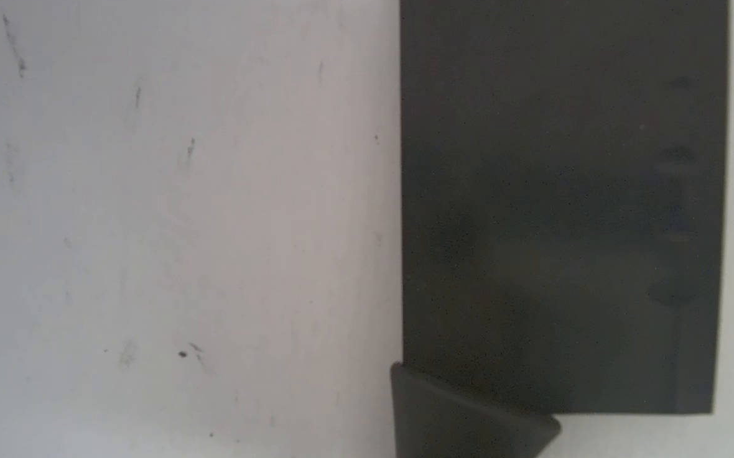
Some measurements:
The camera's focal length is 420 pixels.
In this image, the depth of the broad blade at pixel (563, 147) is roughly 4 inches.
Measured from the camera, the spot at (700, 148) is 3 inches away.
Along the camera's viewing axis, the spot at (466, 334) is 4 inches out.
